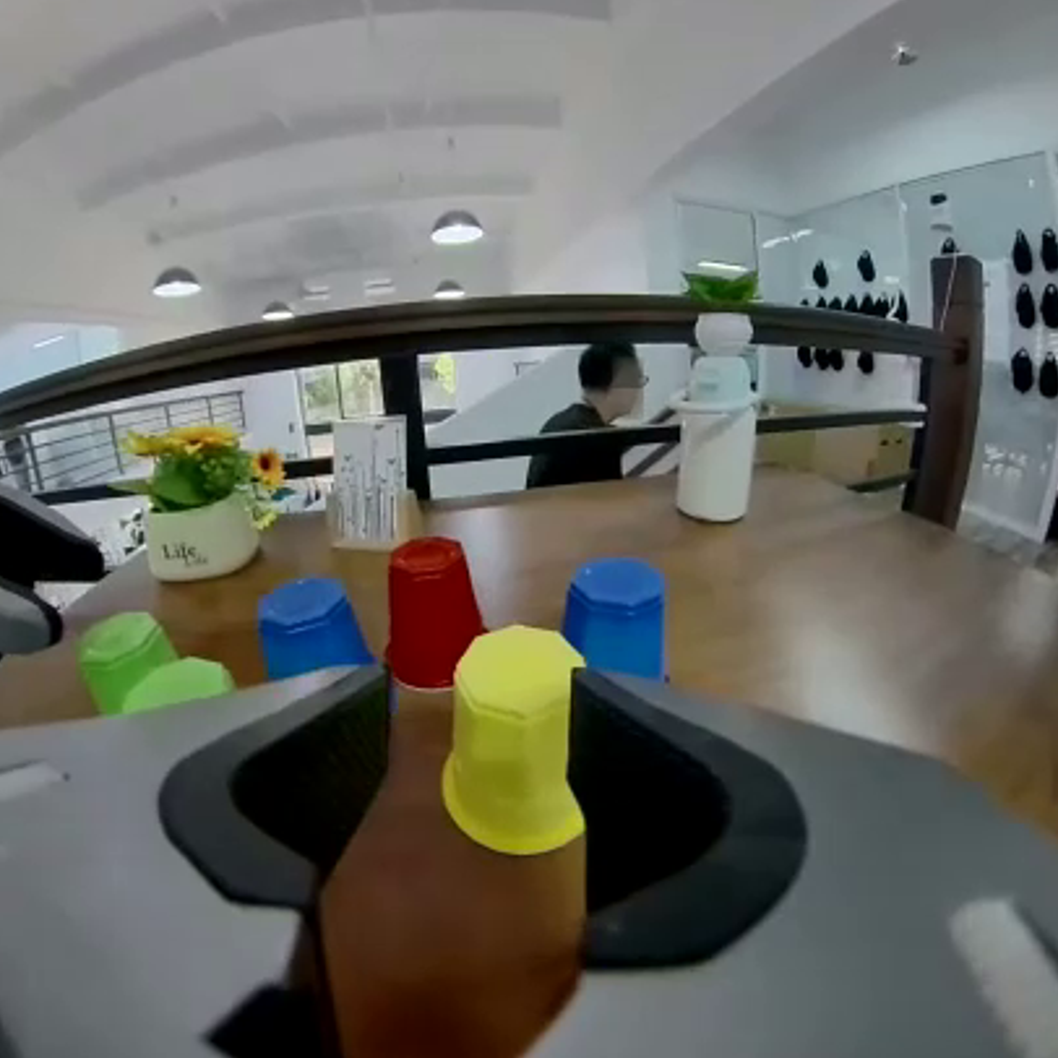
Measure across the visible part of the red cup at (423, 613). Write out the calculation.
Actual size ≈ 5.3 cm
Edges: (390, 612), (479, 615)
Size in the image = √((479 − 390)² + (615 − 612)²) = 89 px
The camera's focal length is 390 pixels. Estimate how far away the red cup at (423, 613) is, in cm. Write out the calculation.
Depth = focal length × actual size / size in the image = 390 × 5.3 / 89 = 23.2 cm
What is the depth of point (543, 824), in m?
0.125
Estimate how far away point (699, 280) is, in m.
0.359
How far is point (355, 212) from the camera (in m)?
3.987
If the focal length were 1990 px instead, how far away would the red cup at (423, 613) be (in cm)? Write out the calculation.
Depth = focal length × actual size / size in the image = 1990 × 5.3 / 89 = 118.5 cm
